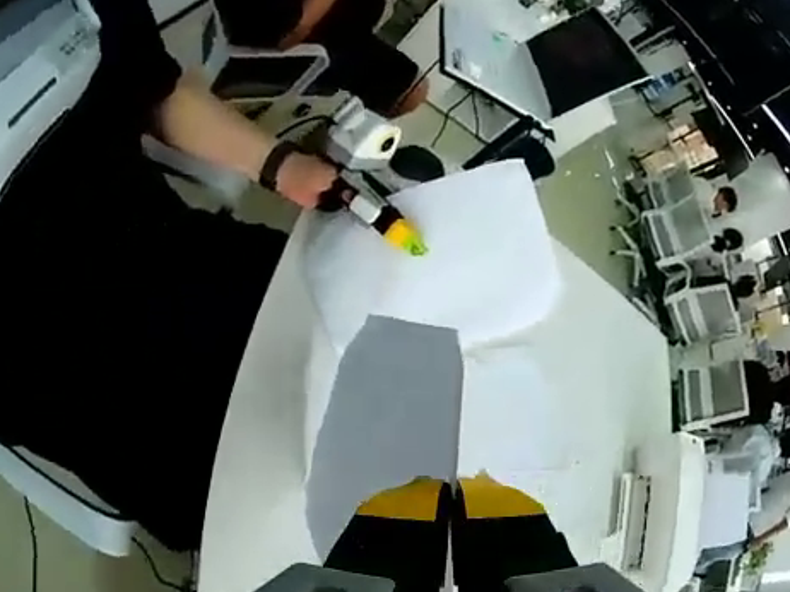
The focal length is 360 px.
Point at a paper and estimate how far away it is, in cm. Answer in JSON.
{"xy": [488, 281], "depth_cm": 37.7}
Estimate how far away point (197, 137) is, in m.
0.333
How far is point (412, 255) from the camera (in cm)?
37.6
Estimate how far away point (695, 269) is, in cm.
242.2
